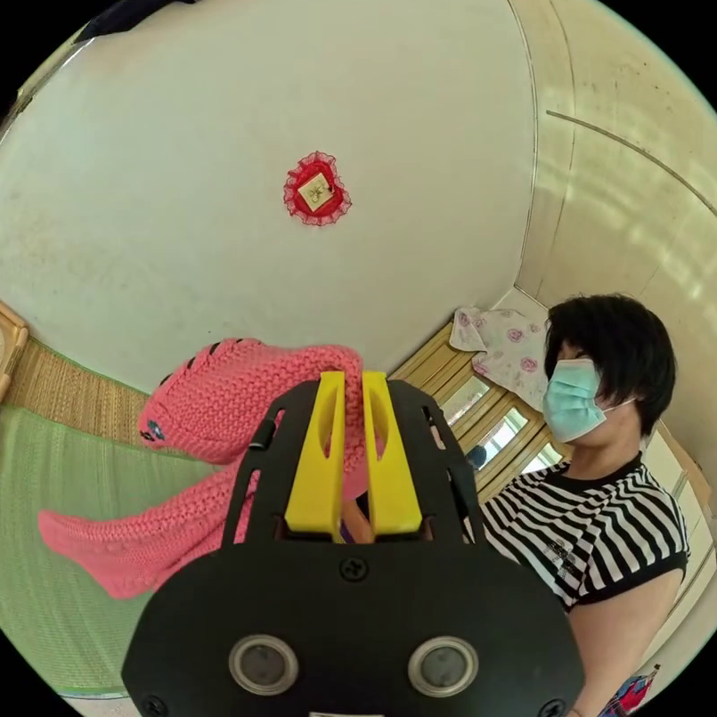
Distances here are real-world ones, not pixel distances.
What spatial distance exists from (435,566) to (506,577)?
0.060ft

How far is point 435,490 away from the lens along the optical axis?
0.066 m

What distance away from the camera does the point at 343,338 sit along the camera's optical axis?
1.343 m

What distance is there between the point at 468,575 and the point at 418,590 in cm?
1.2

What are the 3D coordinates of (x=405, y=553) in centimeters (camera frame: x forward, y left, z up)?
(4.6, -1.1, -4.4)

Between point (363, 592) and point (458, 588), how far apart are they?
21mm

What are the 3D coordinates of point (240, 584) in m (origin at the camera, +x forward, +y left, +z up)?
(0.037, 0.026, -0.049)

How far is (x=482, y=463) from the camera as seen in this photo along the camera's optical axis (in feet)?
4.735

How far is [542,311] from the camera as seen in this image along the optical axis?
1.999 meters

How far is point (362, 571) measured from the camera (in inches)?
1.71

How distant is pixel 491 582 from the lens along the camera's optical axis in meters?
0.038

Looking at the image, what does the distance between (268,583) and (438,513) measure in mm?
48

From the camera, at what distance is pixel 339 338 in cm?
132.3

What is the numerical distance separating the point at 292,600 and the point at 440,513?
0.045 metres

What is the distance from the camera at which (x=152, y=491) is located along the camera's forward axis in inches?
21.85

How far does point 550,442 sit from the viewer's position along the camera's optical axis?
1.286m

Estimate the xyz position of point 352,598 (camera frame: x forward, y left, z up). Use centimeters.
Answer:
(3.7, 0.1, -5.0)
